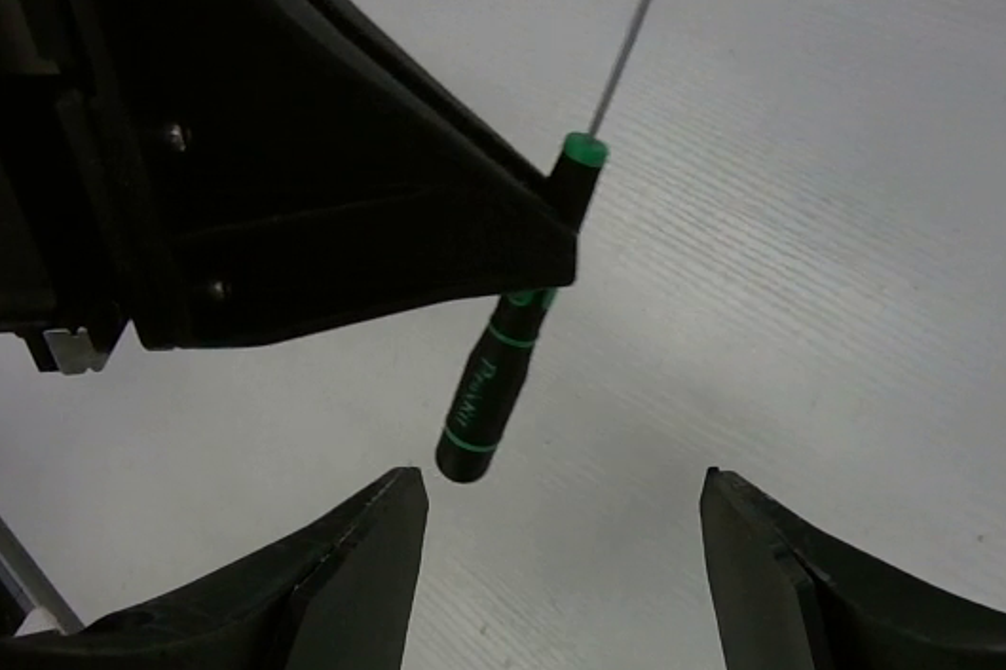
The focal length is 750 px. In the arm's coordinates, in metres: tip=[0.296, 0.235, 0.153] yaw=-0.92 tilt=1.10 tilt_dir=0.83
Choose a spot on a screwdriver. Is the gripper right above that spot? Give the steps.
Screwdriver: at (496, 369)
Where the gripper would land: (703, 512)
Gap right in the image ~ -0.026 m
Gap up in the image ~ 0.031 m
Image right, in the arm's axes = (cos(yaw), sin(yaw)) = (cos(-0.92), sin(-0.92)) = (0.606, -0.796)
Image up, in the arm's axes = (-sin(yaw), cos(yaw)) = (0.796, 0.606)
Move = gap right * image right + gap up * image up = -0.026 * (0.606, -0.796) + 0.031 * (0.796, 0.606) = (0.009, 0.039) m
Target = tip + move = (0.296, 0.235) + (0.009, 0.039) = (0.305, 0.274) m
Distance to move = sqrt(0.009**2 + 0.039**2) = 0.040 m
Lined up (within 0.02 m)? 0.040 >= 0.02, so no
